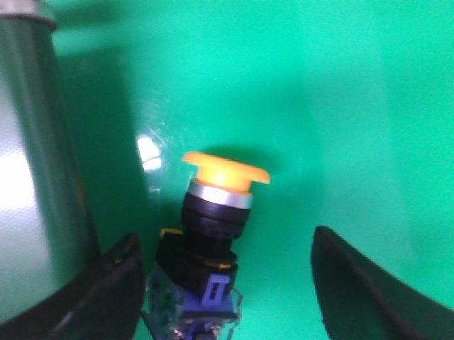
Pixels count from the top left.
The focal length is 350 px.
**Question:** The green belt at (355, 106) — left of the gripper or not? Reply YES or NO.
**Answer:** NO

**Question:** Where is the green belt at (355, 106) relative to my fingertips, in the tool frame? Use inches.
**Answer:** 2.5 inches to the right, then 1.4 inches up, then 3.1 inches forward

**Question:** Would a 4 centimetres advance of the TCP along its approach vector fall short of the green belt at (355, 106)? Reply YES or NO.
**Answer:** YES

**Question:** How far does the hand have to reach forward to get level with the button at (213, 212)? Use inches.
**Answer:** 0.9 inches

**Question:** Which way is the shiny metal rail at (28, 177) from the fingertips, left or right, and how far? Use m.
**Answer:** 0.059 metres to the left

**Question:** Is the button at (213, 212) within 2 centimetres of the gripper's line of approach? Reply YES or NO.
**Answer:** YES

